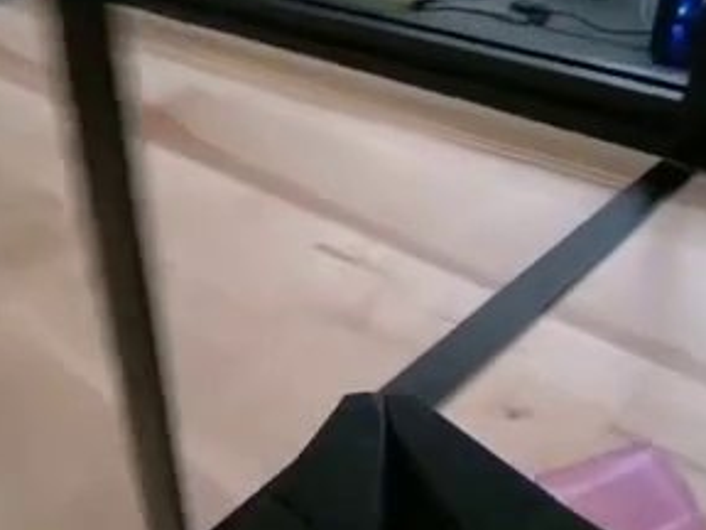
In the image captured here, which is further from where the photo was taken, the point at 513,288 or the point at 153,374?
the point at 513,288

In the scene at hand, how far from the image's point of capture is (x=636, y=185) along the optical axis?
25.2cm

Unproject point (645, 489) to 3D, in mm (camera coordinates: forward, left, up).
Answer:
(152, -55, -43)

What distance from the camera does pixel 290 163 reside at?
0.266m

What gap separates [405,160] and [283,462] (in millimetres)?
134

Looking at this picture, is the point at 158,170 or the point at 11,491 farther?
the point at 158,170

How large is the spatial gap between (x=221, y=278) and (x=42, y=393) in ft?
0.186

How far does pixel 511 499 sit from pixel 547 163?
0.206m

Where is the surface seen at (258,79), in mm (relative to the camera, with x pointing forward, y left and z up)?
(329, 39, 76)

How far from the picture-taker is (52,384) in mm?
180

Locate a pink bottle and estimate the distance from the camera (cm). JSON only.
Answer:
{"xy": [623, 506], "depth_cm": 14.9}

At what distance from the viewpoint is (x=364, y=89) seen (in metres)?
0.317

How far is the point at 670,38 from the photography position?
2.571 meters

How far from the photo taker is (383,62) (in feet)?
1.076

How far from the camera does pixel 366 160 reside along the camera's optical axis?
0.267 meters

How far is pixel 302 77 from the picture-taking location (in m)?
0.330

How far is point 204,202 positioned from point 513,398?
0.390 feet

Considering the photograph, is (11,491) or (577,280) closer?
(11,491)
